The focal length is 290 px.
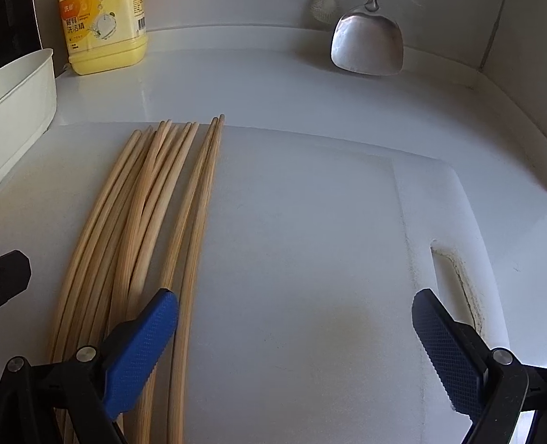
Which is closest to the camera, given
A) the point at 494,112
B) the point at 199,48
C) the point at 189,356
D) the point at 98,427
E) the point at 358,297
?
the point at 98,427

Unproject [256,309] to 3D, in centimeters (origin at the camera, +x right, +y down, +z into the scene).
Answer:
(-0.8, 3.9, 12.6)

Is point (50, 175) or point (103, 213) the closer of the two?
point (103, 213)

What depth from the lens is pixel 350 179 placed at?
184mm

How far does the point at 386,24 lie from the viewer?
0.922 ft

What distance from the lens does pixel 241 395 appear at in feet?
0.334

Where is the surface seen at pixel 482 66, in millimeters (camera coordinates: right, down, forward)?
(348, -266, 346)

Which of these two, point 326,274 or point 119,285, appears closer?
point 119,285

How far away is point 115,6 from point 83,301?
390 mm

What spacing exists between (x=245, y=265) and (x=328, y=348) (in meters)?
0.056

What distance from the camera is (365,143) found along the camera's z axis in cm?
22.9

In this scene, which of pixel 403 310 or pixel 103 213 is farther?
pixel 103 213

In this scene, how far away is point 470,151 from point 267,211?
227 millimetres

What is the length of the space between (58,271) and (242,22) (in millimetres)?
411

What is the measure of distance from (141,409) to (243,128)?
19.7cm

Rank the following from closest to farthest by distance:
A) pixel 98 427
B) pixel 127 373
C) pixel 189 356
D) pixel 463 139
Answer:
1. pixel 98 427
2. pixel 127 373
3. pixel 189 356
4. pixel 463 139

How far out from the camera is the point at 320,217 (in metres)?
0.162

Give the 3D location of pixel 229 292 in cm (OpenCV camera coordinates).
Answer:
(-2.0, 3.3, 13.1)

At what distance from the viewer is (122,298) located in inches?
4.42

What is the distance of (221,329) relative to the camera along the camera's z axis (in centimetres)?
12.0

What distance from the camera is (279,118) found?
24.5 cm

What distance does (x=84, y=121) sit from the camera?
24.8 cm

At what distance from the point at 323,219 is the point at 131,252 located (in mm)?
103
